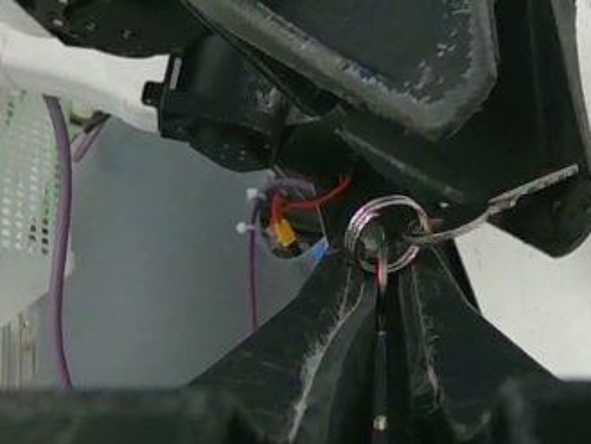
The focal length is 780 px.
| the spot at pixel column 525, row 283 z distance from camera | 40.4 cm. |
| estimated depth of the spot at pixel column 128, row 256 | 75.2 cm. |
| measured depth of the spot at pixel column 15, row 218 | 77.5 cm. |
